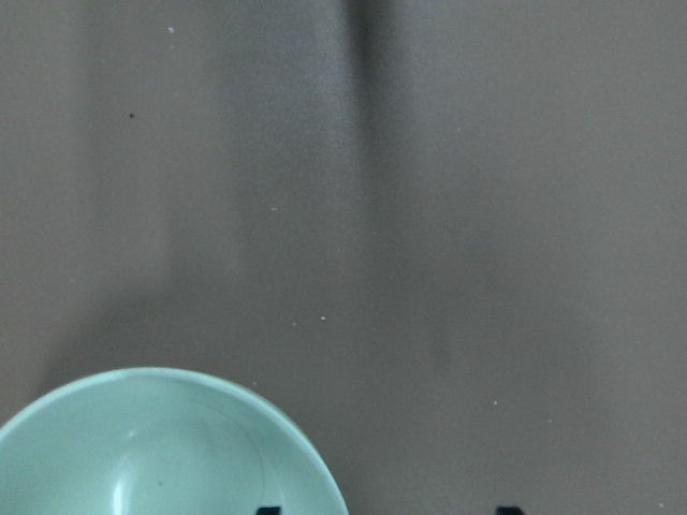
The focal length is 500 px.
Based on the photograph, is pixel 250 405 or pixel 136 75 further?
pixel 136 75

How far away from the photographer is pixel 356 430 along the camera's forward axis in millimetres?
214

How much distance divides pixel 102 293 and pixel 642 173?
246mm

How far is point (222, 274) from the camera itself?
219mm

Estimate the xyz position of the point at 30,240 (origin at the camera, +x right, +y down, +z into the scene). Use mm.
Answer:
(-140, -7, 220)

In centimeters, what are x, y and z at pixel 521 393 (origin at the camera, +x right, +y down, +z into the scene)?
(7.6, 6.0, 21.5)

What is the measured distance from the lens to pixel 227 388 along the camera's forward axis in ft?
0.526

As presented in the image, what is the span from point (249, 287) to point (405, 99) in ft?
0.360

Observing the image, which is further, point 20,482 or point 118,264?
point 118,264

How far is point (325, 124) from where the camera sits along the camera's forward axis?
224mm

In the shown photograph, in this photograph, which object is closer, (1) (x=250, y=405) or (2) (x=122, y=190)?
(1) (x=250, y=405)

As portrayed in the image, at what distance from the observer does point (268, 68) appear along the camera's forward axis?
8.90 inches

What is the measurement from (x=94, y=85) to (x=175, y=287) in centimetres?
10.0

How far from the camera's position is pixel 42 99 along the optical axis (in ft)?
0.738

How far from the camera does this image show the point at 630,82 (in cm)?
22.5

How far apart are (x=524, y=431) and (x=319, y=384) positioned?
0.091 m

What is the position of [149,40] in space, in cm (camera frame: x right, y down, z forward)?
(-8.9, -9.9, 22.7)

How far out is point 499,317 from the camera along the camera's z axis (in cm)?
21.8

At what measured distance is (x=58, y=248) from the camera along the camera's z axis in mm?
220

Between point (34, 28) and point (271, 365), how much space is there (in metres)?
0.189

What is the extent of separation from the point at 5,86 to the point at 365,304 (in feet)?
0.628
